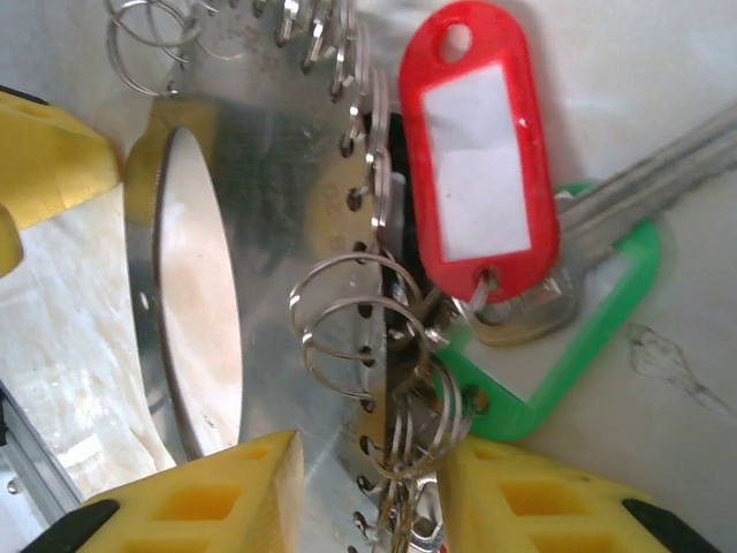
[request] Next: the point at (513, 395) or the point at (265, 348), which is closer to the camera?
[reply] point at (513, 395)
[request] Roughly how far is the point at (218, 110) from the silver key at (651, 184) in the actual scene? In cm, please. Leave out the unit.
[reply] 9.2
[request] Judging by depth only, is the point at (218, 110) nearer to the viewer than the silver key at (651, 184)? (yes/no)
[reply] no
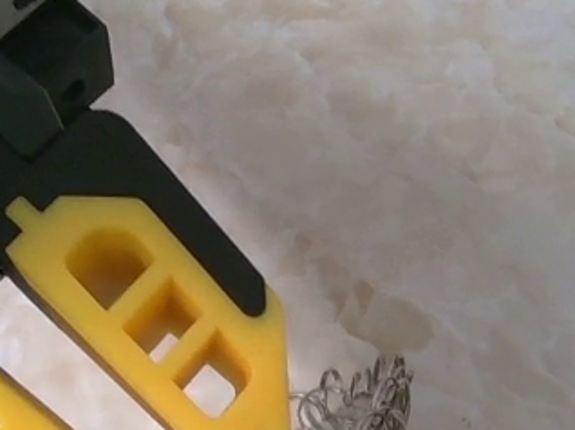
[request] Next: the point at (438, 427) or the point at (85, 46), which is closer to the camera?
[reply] point at (85, 46)
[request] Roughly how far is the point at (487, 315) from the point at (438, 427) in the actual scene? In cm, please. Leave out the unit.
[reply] 4.9
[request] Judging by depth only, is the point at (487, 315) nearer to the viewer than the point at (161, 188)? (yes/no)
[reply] no
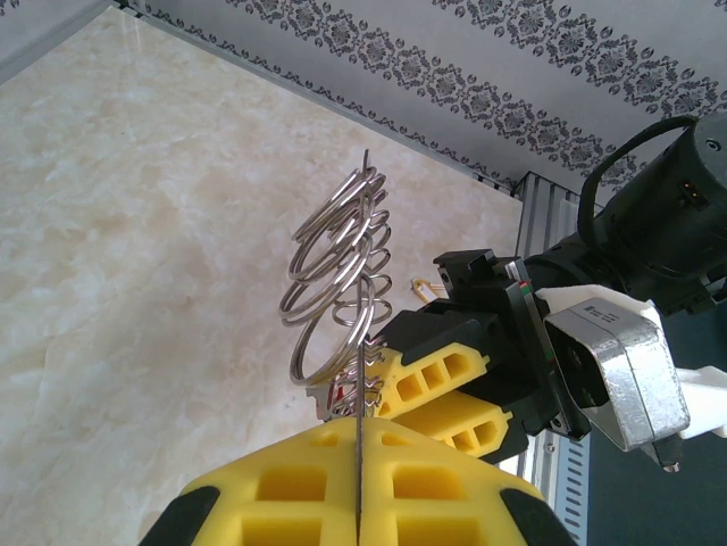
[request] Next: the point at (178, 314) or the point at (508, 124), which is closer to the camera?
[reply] point at (178, 314)
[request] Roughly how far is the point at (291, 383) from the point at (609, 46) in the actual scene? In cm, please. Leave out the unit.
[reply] 58.0
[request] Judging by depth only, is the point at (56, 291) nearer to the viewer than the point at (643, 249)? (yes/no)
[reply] no
